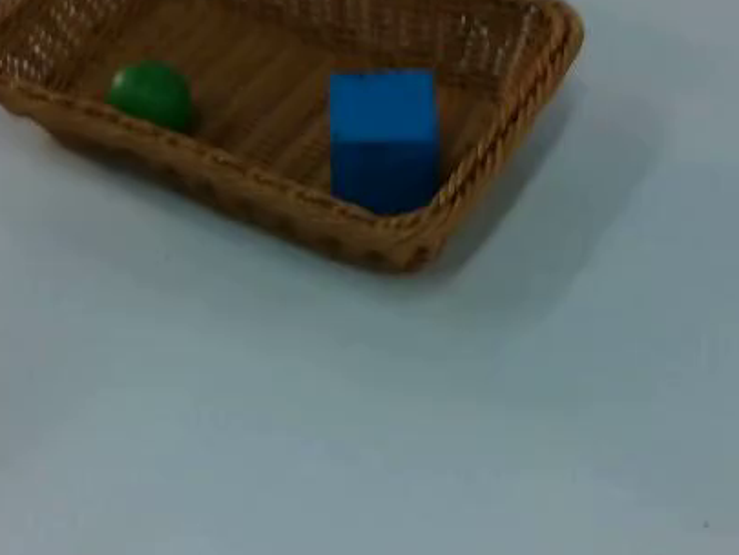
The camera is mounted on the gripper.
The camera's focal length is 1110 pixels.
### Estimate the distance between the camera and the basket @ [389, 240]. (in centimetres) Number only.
47.9

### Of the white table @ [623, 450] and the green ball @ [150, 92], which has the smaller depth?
white table

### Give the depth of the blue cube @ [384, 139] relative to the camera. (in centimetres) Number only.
51.7

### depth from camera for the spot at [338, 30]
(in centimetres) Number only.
64.8

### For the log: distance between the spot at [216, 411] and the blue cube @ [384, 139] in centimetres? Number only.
14.6

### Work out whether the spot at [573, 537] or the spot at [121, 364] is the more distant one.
spot at [121, 364]

